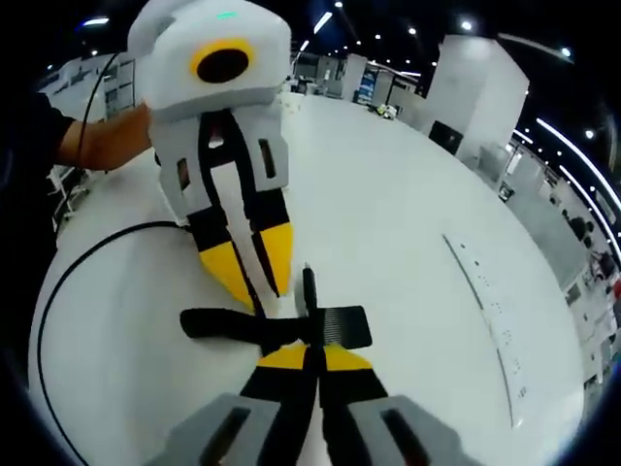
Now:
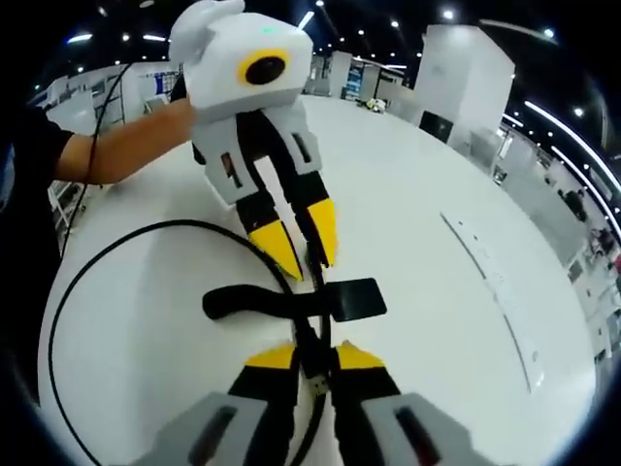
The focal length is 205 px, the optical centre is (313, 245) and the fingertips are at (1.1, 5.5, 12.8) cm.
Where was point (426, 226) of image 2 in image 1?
[423, 246]
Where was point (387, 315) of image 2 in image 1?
[372, 347]
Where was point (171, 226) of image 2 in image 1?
[155, 228]
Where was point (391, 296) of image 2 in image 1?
[378, 328]
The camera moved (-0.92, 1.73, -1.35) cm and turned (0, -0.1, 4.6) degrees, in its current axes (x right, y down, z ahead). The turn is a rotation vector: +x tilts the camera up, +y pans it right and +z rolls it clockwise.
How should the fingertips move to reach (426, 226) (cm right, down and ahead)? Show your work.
Match in image 1: (423, 246)
Lens distortion: too large to triangulate
Depth by eye: about 24.0 cm
Right of the camera: about 14.9 cm
Down from the camera: about -2.5 cm
Offset = (right, down, depth) - fingertips = (14.9, -2.5, 24.0) - (1.1, 5.5, 12.8) = (13.8, -8.0, 11.2) cm
Between the fingers? no
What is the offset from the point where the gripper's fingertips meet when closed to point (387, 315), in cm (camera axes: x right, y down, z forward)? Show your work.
Match in image 1: (372, 347)
Lens distortion: too large to triangulate
Depth by eye: about 14.9 cm
Right of the camera: about 5.9 cm
Down from the camera: about 5.5 cm
Offset = (right, down, depth) - fingertips = (5.9, 5.5, 14.9) - (1.1, 5.5, 12.8) = (4.8, 0.0, 2.1) cm
Between the fingers? no
